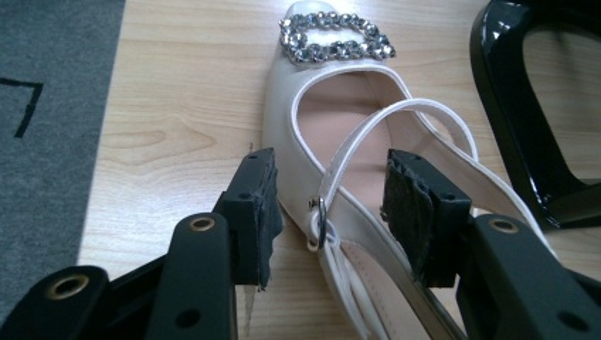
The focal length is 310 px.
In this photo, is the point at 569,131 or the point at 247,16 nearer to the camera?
the point at 247,16

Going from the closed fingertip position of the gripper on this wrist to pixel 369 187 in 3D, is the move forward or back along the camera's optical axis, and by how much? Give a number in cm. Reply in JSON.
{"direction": "forward", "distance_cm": 6.3}

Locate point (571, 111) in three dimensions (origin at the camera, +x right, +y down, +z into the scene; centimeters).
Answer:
(22.5, -4.8, 25.1)

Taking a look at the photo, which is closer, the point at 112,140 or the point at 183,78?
the point at 112,140

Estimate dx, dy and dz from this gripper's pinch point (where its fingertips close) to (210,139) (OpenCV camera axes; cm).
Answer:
(-5.8, -2.2, 5.1)

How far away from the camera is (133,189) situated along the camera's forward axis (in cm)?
14.4

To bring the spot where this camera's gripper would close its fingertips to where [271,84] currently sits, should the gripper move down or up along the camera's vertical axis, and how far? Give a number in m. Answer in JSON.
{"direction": "up", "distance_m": 0.053}

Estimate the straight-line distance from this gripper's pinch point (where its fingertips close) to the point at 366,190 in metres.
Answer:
0.07

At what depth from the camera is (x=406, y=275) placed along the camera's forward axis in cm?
8.8

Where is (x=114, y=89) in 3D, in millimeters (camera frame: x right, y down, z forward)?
(-98, -42, 161)

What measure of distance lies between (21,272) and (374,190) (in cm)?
90.3

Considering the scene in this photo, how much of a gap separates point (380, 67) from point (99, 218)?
156mm

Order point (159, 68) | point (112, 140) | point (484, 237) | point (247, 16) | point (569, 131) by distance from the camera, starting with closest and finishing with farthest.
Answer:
point (484, 237) < point (112, 140) < point (159, 68) < point (247, 16) < point (569, 131)

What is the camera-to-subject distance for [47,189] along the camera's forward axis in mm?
785

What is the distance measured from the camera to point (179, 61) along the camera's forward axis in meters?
0.18

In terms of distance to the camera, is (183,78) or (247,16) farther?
(247,16)

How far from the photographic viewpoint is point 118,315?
61 millimetres

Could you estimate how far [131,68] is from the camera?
0.17 meters

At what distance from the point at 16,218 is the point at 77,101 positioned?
349mm

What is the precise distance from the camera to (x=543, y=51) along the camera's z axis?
274 millimetres

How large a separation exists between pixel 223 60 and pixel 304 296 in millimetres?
140

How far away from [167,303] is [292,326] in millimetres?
104

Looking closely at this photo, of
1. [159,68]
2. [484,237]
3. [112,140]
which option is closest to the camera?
[484,237]

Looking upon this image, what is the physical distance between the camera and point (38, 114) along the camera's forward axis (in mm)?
845

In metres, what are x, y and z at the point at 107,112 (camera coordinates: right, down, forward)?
(-0.098, -0.029, 0.156)

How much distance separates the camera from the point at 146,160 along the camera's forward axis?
0.495 feet

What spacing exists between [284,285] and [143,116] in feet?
0.36
